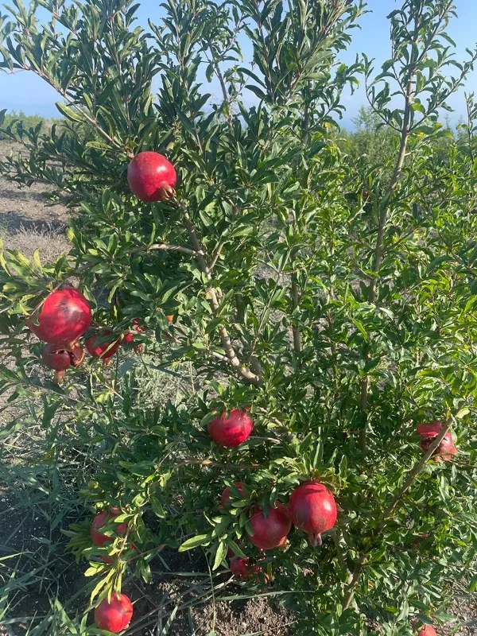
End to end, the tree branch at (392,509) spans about 0.40 m.
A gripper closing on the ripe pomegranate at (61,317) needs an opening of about 0.09 m.
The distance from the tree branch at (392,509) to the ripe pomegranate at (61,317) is 0.71 m.
